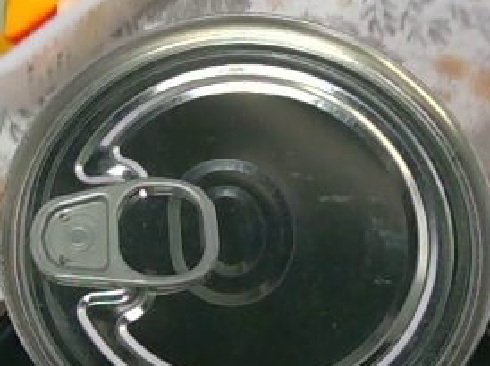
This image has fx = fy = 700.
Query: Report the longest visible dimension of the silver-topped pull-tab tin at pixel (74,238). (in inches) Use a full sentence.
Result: The real-world length of the silver-topped pull-tab tin at pixel (74,238) comes to approximately 1.2 inches.
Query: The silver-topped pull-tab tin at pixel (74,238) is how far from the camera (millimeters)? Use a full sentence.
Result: The z-distance from the camera to the silver-topped pull-tab tin at pixel (74,238) is 112 millimeters.
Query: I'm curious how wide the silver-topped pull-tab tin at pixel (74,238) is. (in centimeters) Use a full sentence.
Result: The physical width of the silver-topped pull-tab tin at pixel (74,238) comes out to 1.7 centimeters.
